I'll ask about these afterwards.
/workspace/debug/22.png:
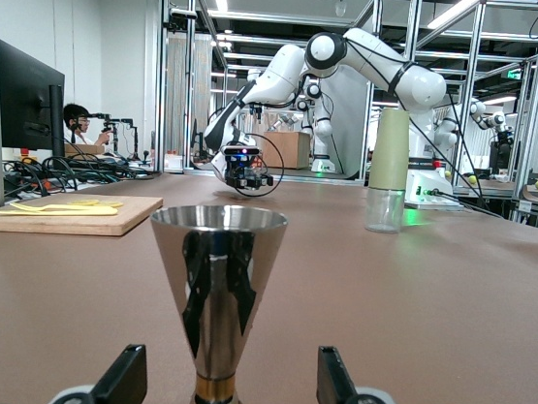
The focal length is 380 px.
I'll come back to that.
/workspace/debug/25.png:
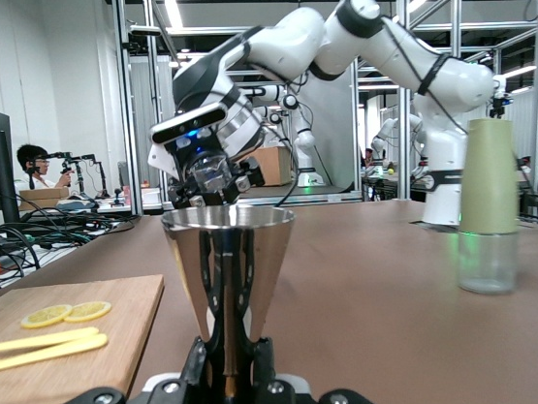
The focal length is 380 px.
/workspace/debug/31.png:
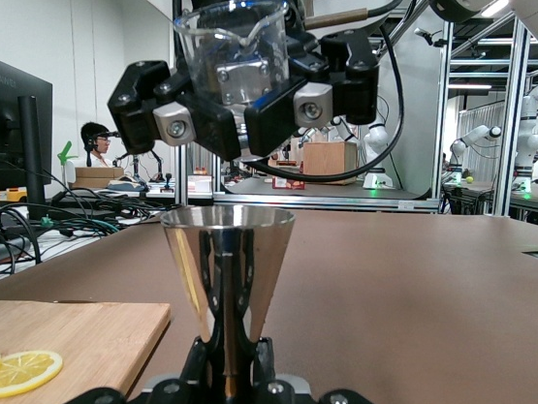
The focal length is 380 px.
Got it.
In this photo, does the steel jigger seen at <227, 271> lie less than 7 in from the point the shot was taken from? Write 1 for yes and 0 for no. 1
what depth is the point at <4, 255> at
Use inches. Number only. 25
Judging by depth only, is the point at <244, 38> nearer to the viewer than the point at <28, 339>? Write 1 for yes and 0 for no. 1
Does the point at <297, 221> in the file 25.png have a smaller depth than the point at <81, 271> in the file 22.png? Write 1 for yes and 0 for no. 0
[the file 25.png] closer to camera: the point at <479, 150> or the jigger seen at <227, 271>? jigger seen at <227, 271>
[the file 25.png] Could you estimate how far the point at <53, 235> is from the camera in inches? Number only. 41
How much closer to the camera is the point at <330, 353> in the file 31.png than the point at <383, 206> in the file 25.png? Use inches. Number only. 47
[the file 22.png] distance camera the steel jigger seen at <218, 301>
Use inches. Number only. 4
